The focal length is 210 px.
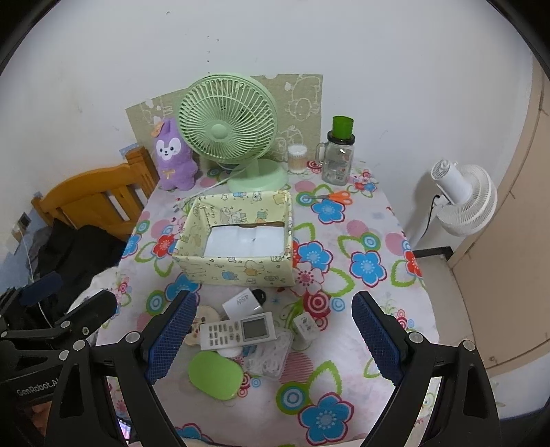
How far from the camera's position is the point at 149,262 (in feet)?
1.446

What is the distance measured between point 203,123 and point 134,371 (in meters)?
0.408

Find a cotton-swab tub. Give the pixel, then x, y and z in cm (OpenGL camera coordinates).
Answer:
(297, 158), at (6.7, 21.6, -56.7)

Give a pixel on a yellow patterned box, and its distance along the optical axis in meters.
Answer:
(240, 270), 0.332 meters

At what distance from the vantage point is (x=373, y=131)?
1.870 ft

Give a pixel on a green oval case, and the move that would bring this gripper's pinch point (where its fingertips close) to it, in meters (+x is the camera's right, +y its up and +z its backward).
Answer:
(215, 374), offset (-0.095, -0.190, -0.151)

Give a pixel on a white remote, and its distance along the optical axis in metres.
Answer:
[237,330], 0.294 metres

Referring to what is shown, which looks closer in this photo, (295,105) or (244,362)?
(244,362)

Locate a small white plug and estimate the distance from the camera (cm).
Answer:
[305, 325], 31.2 cm

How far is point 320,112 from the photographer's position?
532 millimetres

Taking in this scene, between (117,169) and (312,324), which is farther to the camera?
(117,169)

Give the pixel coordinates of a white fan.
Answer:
(461, 196)

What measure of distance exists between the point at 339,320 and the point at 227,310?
0.192 m

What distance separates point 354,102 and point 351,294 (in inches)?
20.71

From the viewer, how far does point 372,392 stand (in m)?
0.243

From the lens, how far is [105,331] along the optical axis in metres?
0.324

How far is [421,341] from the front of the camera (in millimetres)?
62

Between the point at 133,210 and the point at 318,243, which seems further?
the point at 133,210

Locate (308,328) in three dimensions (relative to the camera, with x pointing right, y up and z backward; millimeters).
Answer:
(57, -149, -313)

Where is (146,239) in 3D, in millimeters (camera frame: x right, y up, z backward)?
(-332, -12, -486)

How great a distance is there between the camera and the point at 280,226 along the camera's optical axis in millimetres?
464

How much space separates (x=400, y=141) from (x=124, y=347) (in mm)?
812

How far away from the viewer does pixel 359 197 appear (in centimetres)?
52.7
